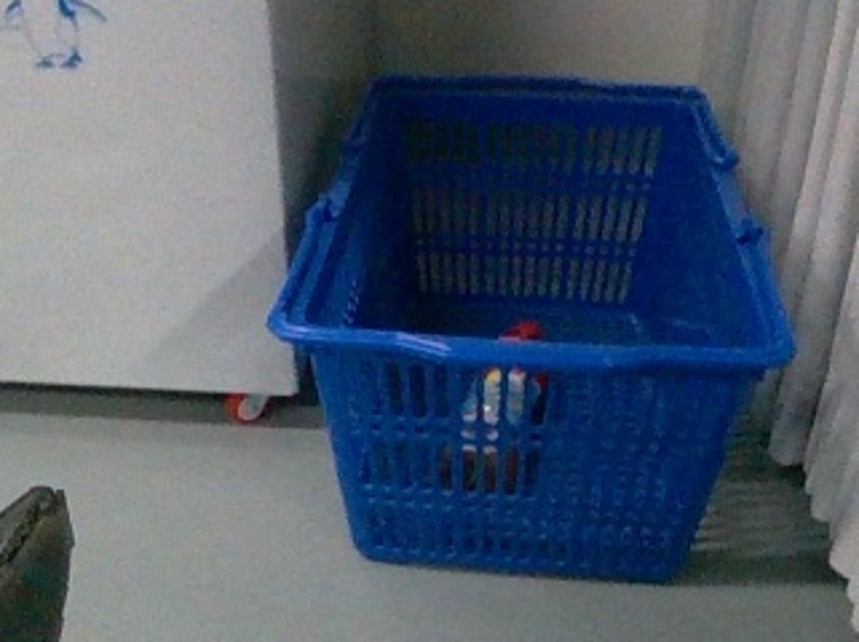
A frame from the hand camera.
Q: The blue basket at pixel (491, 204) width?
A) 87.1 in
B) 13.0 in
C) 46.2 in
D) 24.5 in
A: B) 13.0 in
